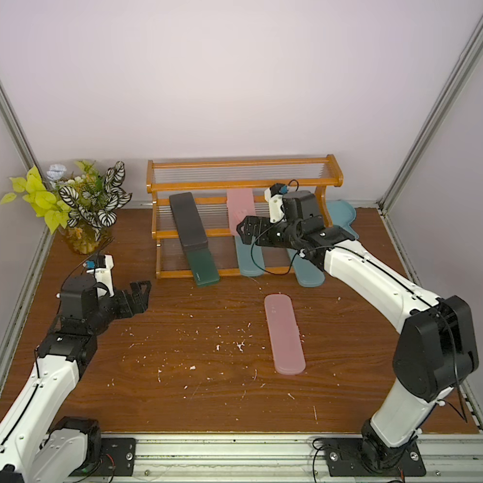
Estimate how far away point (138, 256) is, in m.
1.09
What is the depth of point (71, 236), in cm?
104.6
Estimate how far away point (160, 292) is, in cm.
101.9
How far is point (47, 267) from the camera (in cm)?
108.8
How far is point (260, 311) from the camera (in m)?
0.97
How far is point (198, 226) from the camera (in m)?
0.95
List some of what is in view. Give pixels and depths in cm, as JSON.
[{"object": "black pencil case", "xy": [193, 234], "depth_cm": 94.2}, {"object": "dark green pencil case", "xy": [204, 270], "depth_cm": 103.0}, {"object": "potted plant in vase", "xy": [79, 205], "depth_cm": 88.0}]
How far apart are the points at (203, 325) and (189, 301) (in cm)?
8.0
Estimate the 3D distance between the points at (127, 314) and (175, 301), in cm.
26.6
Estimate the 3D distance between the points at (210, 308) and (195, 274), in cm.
10.4
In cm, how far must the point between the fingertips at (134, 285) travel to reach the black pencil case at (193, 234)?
21.2
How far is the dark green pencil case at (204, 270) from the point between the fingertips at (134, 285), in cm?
25.9
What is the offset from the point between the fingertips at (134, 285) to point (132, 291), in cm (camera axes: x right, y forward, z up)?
1.2, -9.0, 0.2
